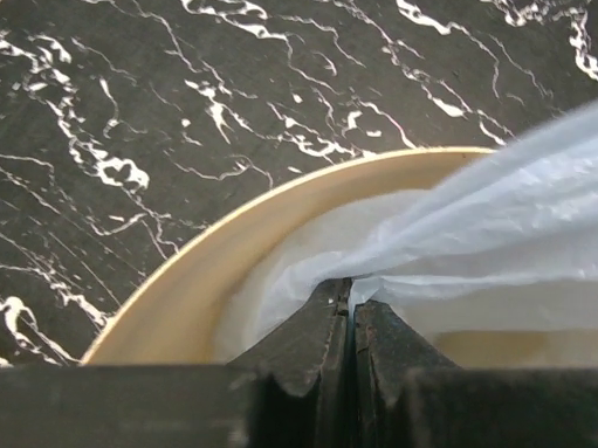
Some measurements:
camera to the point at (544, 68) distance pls It's 39.5 cm away.
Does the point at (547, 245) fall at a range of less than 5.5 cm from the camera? No.
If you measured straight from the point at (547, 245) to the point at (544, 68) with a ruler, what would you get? I'd say 32.5 cm.
